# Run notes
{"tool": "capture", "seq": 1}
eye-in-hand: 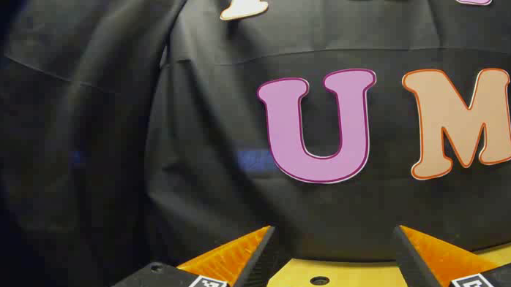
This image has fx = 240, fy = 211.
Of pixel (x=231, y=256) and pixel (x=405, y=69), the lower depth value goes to pixel (x=231, y=256).
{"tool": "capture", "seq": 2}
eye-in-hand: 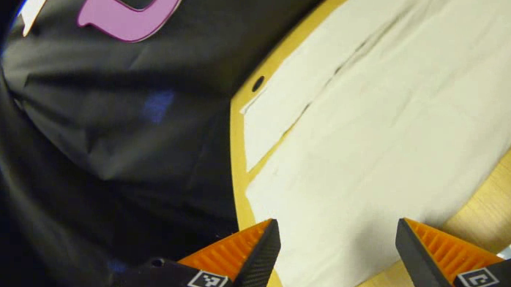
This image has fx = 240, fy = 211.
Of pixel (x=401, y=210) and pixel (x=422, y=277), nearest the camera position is pixel (x=422, y=277).
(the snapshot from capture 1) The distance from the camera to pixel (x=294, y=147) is 61.9 cm.
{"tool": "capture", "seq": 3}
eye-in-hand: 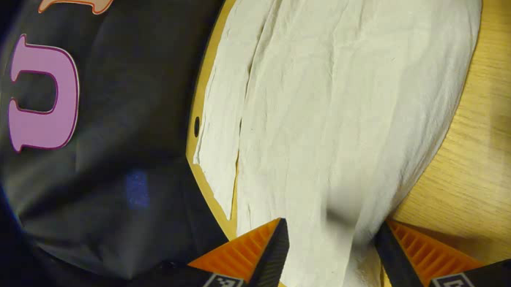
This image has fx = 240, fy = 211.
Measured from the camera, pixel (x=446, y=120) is 8.5 cm away.
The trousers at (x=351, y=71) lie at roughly 13.7 cm from the camera.
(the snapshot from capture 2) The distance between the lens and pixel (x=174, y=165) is 76.4 cm.
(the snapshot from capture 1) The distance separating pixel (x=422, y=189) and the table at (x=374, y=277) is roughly 33.0 cm.
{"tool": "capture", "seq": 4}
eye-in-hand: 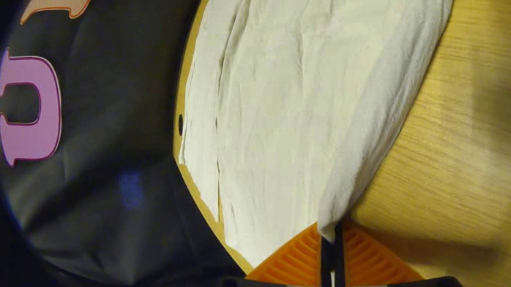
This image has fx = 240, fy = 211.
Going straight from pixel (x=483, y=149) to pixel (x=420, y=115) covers 3.3 cm.
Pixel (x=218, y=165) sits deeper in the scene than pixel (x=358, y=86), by 20.3 cm.
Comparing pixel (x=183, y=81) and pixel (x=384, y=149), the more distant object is pixel (x=183, y=81).
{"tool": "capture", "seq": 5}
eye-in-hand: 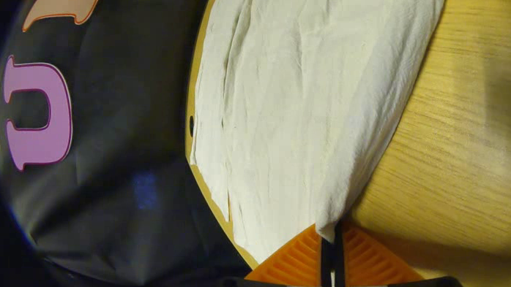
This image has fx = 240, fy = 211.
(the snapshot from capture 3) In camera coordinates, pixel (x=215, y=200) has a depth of 43.4 cm.
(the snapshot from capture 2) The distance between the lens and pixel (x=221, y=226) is 74.0 cm.
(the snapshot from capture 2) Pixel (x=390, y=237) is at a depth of 14.7 cm.
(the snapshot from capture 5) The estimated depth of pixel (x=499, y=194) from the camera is 4.8 cm.
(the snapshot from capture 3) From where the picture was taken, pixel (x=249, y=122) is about 28.3 cm away.
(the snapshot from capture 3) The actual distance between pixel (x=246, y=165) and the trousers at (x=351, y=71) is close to 18.7 cm.
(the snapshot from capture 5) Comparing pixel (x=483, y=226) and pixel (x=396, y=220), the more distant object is pixel (x=396, y=220).
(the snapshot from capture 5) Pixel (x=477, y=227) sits 5.6 cm from the camera.
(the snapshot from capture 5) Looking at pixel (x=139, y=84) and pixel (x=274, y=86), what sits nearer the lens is pixel (x=274, y=86).
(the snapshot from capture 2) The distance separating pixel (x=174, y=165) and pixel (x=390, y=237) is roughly 72.2 cm.
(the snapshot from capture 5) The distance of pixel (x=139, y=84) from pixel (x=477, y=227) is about 71.2 cm.
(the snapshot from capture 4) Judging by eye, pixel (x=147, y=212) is 65.7 cm from the camera.
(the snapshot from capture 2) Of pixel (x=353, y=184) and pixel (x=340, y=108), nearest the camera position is pixel (x=353, y=184).
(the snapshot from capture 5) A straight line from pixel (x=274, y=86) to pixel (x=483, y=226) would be 16.8 cm long.
